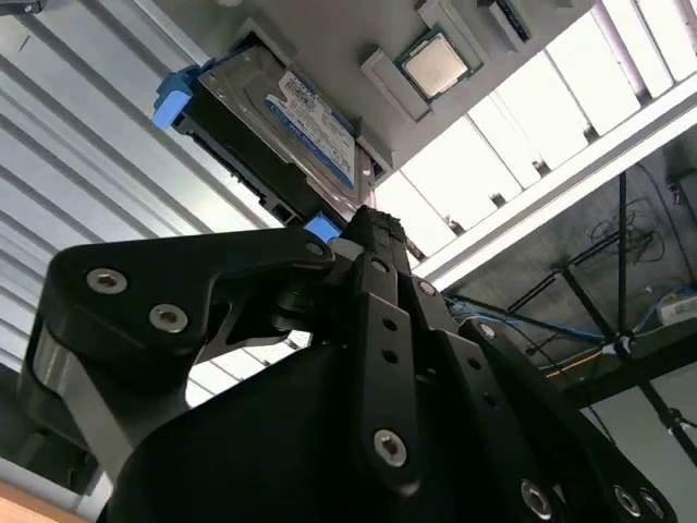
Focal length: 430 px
the disk @ (x=283, y=120) compared to the chip @ (x=437, y=62), nearer: The disk
pixel (x=420, y=194) depth value: 34.6 centimeters
lens-to-pixel (x=258, y=437) distance: 6.4 centimeters
nearer item, pixel (x=520, y=60) vs pixel (x=675, y=207): Pixel (x=520, y=60)
pixel (x=114, y=229) z-depth: 37.1 centimeters
distance between the chip @ (x=437, y=62) and pixel (x=114, y=229): 29.3 centimeters
pixel (x=167, y=481) or pixel (x=548, y=362) farther away: Pixel (x=548, y=362)
